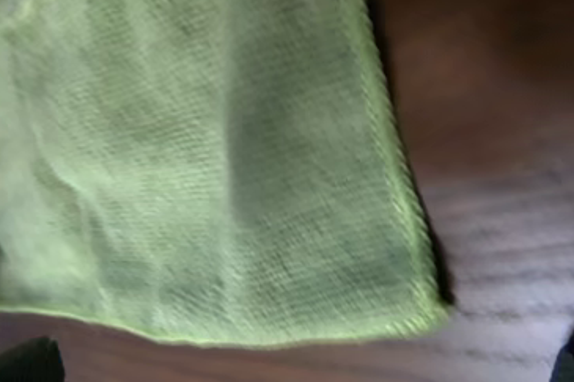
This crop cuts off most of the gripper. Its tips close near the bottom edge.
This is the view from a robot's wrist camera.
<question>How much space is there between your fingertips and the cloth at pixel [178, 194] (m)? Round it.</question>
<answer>approximately 0.08 m</answer>
